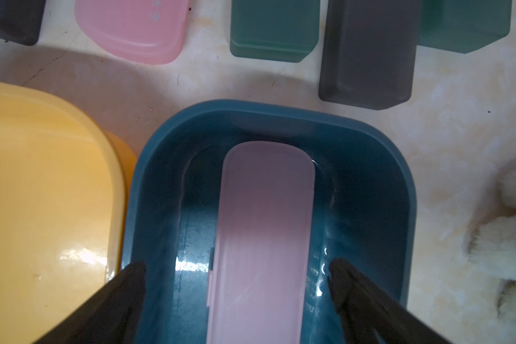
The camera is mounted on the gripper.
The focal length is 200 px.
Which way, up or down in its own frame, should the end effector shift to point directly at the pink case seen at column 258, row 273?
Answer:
down
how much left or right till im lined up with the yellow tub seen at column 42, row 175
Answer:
left by 15.6 cm
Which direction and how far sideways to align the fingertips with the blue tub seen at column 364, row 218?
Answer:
right by 9.6 cm
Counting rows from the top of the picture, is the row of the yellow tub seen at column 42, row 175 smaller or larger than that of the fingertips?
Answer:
smaller
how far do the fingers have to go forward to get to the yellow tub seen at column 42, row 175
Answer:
7.2 cm
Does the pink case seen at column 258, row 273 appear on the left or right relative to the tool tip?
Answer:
right
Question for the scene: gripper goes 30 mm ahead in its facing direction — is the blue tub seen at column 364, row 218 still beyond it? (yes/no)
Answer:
yes
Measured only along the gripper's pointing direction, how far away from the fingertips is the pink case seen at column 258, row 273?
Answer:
4.4 cm
